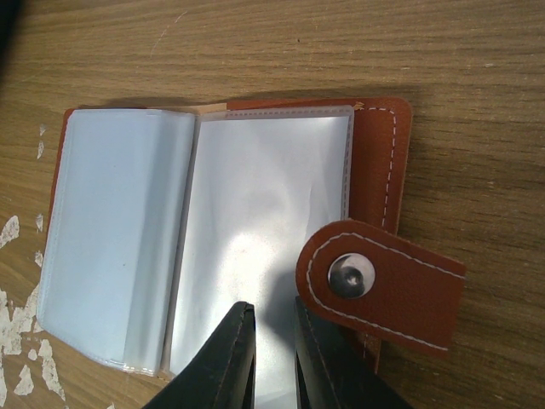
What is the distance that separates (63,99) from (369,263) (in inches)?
7.03

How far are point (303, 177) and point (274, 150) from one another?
0.043 feet

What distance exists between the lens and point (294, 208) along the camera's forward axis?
0.318 feet

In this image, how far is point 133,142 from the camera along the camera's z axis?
121 millimetres

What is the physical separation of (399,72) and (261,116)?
0.043 meters

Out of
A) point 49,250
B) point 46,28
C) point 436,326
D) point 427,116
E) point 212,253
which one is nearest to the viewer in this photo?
point 436,326

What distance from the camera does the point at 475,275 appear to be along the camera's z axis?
0.081 m

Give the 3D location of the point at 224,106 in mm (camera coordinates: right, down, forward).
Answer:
(-18, -36, 119)

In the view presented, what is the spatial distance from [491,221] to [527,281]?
0.050 ft

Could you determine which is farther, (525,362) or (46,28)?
(46,28)

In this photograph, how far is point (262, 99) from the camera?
0.112 meters

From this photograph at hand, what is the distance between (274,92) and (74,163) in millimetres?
92

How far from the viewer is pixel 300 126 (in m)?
0.099

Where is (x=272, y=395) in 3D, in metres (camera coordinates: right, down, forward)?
(-0.001, 0.055, 0.096)

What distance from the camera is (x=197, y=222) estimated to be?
114 mm

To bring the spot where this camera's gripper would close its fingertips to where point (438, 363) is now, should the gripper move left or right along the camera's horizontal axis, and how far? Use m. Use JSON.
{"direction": "right", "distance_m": 0.041}

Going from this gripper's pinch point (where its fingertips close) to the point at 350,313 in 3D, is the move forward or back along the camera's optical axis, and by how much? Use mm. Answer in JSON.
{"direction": "back", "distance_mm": 31}

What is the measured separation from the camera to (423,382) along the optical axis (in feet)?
0.276

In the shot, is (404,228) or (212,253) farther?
(212,253)

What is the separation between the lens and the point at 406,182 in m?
0.090

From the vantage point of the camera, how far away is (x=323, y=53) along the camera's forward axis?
10.4 centimetres

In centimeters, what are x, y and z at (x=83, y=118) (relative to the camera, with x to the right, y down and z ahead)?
(-8.0, -3.7, 13.9)

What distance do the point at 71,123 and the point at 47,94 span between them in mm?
55

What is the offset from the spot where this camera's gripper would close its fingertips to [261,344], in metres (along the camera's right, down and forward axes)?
(-0.004, 0.008, 0.003)

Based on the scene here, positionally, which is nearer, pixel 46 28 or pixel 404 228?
pixel 404 228

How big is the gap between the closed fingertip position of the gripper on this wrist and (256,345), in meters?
0.011

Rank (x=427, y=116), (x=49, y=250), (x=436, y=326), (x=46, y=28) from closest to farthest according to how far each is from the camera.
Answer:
(x=436, y=326), (x=427, y=116), (x=49, y=250), (x=46, y=28)
